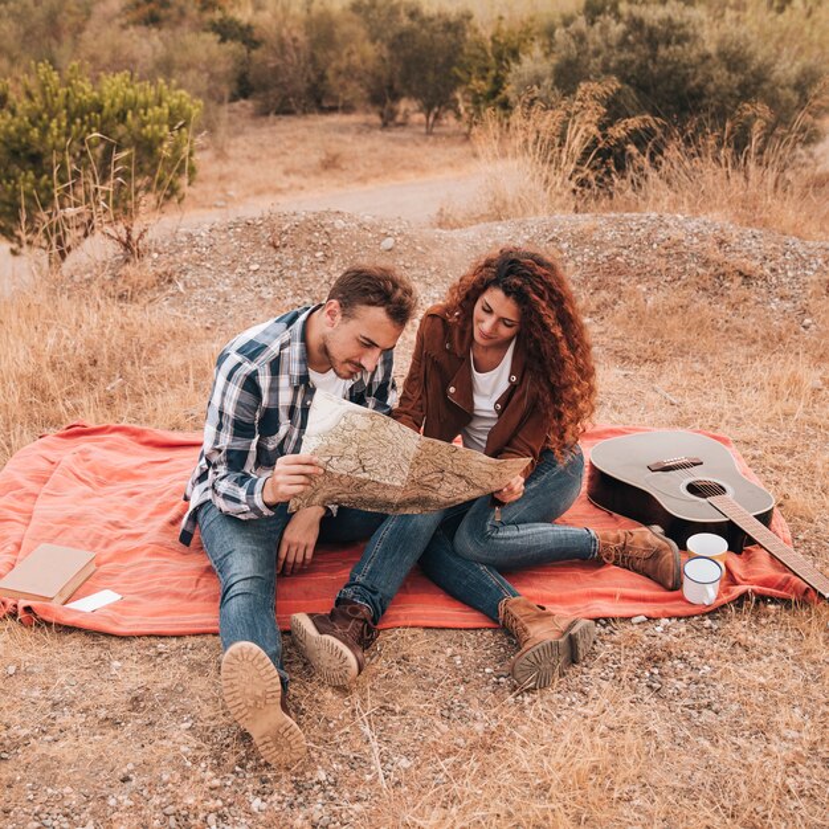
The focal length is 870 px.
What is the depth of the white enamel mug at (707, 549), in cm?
292.0
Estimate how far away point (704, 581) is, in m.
2.779
